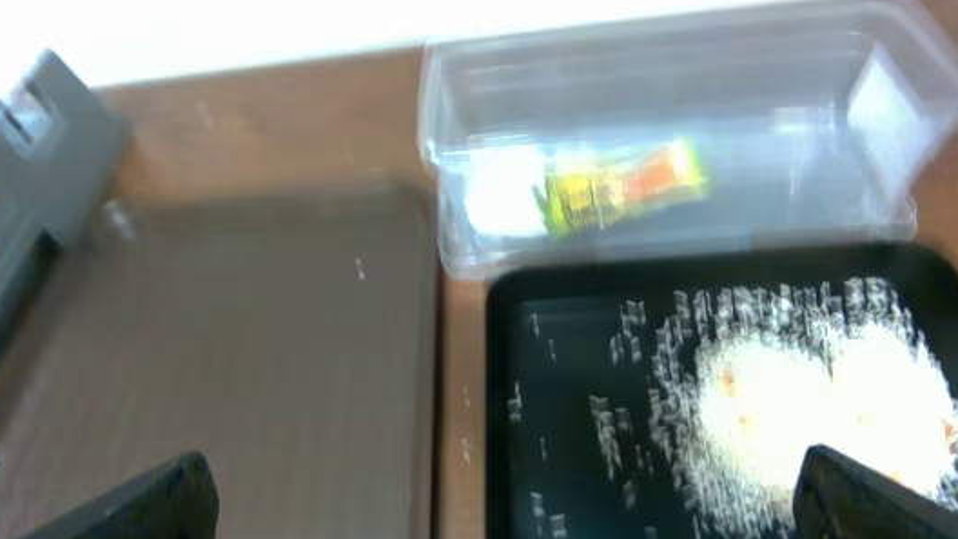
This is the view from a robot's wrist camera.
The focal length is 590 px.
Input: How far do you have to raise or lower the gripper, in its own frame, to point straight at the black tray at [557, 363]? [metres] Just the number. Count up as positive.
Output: -0.126
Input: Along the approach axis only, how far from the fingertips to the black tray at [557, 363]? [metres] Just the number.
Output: 0.243
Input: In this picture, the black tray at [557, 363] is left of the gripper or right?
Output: right
